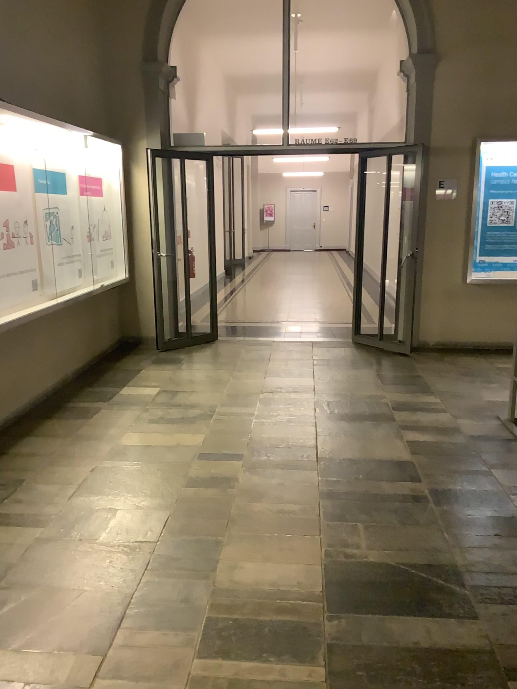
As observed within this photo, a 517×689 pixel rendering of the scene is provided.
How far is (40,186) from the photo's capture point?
4.36m

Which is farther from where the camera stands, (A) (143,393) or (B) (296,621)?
(A) (143,393)

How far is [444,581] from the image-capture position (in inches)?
92.8

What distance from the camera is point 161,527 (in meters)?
2.78

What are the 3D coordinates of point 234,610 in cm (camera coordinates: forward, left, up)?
(220, 9, -105)

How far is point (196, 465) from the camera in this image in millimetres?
3465

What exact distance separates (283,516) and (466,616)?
99 cm

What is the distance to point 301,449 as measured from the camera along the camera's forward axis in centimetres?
369

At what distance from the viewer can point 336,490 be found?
3.15 metres

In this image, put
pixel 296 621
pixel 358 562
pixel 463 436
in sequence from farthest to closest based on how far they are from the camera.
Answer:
pixel 463 436, pixel 358 562, pixel 296 621

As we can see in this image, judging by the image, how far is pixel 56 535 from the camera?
2.71 meters

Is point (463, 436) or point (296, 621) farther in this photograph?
point (463, 436)

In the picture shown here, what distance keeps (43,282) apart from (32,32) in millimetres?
1863

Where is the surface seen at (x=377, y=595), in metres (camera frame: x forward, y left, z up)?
(2.28, -0.48, -1.03)

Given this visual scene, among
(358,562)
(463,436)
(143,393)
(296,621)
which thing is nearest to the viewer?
(296,621)

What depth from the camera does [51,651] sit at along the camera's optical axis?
6.57 ft

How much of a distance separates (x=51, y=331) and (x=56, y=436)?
103 cm

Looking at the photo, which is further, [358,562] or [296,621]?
[358,562]

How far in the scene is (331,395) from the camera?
15.4 feet

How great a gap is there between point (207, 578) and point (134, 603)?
313 mm

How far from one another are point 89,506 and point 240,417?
1502 millimetres

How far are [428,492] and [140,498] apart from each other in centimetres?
155

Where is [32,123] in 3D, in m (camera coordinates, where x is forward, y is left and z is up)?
(4.18, 1.64, 1.56)
